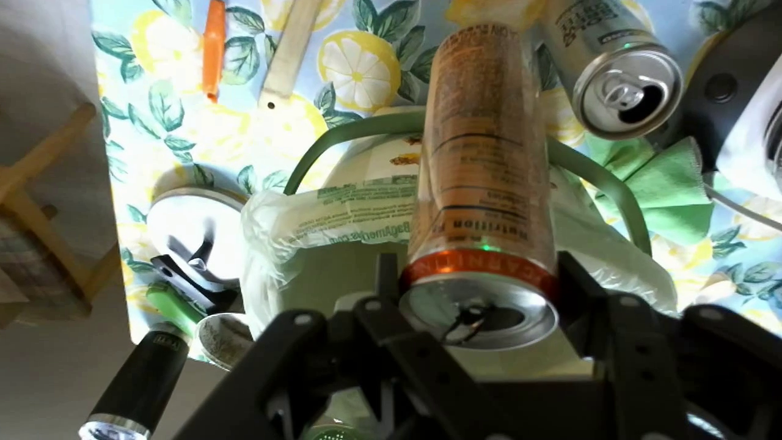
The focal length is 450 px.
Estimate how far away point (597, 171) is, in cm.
35.4
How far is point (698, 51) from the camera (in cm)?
36.9
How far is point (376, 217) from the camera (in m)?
0.261
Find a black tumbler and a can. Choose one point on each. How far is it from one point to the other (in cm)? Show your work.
Black tumbler: pixel (123, 419), depth ≈ 59.5 cm
Can: pixel (617, 69), depth ≈ 24.4 cm
Offset across the image ≈ 59.0 cm
Depth offset = 59.5 - 24.4 = 35.1 cm
Distance = √(offset across the image² + depth offset²) = √(59.0² + 35.1²) = 68.7 cm
